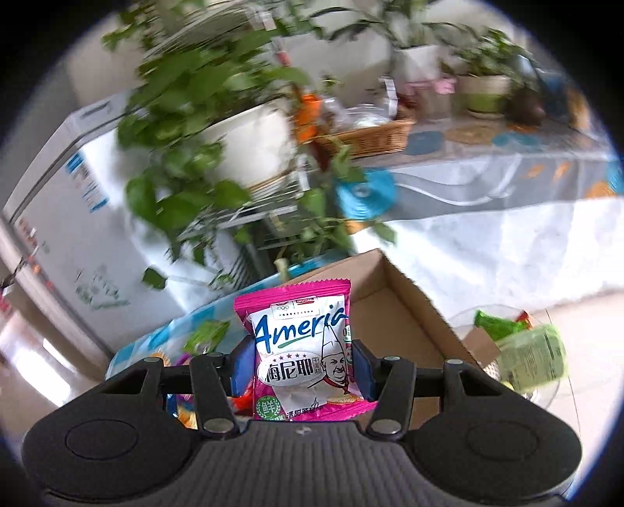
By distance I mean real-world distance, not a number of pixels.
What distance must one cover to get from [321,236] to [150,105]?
0.335m

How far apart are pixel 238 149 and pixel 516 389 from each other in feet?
2.088

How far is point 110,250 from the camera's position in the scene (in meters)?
0.491

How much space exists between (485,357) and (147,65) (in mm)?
819

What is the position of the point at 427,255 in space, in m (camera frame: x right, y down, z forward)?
(0.241, -0.023, 0.528)

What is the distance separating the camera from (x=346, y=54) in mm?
589

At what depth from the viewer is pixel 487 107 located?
50.1 cm

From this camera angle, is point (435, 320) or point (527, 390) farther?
point (527, 390)

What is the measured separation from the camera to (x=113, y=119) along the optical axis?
1.347 feet

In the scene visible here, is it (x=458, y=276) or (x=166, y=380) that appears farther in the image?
(x=458, y=276)

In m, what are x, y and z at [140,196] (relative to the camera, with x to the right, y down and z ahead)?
(-0.232, -0.101, 0.360)

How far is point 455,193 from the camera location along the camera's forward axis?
0.439 metres

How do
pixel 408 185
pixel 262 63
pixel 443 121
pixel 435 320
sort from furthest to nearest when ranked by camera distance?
pixel 443 121
pixel 408 185
pixel 262 63
pixel 435 320

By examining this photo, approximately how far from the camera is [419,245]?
0.520 metres

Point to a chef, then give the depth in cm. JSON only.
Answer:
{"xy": [336, 368], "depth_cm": 13.0}

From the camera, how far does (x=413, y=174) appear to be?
0.438 m

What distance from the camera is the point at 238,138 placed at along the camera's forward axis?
400 mm

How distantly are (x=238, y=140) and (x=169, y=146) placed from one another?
105 mm
